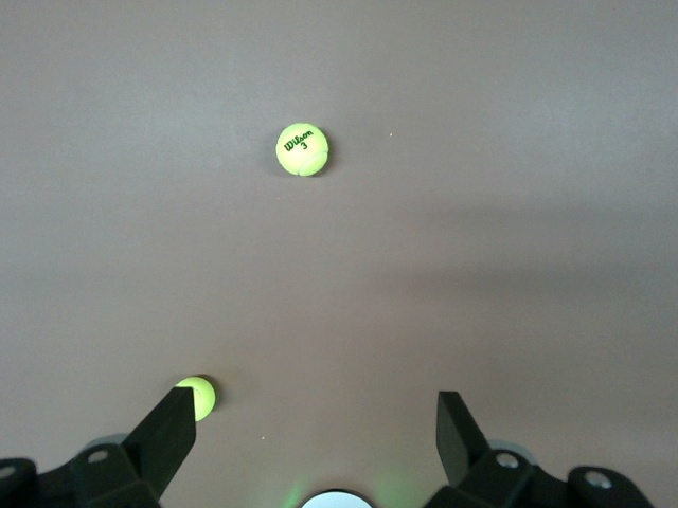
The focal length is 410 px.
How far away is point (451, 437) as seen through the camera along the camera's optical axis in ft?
0.432

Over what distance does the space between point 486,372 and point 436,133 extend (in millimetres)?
377

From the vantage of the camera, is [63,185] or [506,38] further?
[63,185]

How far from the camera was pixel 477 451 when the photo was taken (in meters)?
0.115

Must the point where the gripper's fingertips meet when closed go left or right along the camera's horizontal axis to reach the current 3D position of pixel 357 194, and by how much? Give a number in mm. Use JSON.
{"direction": "right", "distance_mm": 32}

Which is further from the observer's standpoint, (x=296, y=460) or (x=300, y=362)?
(x=296, y=460)

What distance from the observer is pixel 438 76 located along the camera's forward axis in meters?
0.558

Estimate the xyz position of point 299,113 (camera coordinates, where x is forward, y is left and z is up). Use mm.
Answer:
(576, 60, 204)

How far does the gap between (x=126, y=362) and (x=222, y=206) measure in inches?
12.31

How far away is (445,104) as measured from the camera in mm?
565

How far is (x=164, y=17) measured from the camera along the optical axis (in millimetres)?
553

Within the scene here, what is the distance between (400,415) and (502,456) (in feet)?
1.987

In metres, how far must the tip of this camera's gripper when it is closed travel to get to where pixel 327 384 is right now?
0.524

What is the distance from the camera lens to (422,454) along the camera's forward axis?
691 mm

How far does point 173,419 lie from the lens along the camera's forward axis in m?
0.132

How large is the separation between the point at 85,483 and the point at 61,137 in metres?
0.649

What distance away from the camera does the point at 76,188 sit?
610mm

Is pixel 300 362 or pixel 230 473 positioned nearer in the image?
pixel 300 362

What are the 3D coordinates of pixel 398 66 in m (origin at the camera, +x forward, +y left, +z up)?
(0.556, -0.077, 0.262)

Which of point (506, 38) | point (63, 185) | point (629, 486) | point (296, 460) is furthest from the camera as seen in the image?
point (296, 460)

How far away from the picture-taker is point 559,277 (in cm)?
61.4

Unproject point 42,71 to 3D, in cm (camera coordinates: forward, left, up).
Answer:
(57.4, 42.2, 26.4)

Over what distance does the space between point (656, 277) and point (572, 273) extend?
124 millimetres

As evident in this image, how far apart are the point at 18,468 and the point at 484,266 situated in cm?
59.4

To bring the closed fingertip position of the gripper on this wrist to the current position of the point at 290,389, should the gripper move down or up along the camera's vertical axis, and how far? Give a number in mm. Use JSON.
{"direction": "down", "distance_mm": 154}

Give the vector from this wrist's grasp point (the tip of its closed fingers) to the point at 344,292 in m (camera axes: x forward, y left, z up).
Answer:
(0.468, -0.014, 0.010)

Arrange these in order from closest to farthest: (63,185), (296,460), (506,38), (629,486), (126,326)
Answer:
(629,486)
(506,38)
(63,185)
(126,326)
(296,460)
